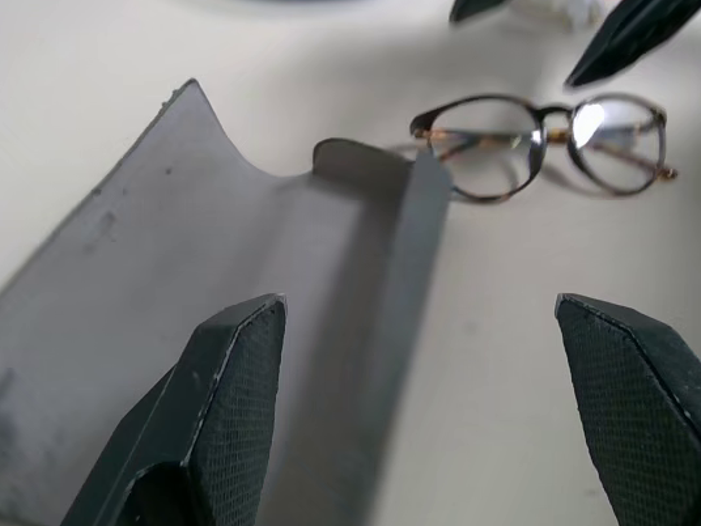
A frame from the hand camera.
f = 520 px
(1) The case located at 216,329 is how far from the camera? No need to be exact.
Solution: Around 8 centimeters.
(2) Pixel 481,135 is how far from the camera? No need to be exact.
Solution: Around 25 centimeters.
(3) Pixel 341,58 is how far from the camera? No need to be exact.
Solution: Around 29 centimeters.
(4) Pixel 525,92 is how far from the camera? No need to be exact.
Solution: Around 27 centimeters.
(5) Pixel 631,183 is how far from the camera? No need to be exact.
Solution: Around 23 centimeters.
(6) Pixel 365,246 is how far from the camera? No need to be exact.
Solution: Around 20 centimeters.
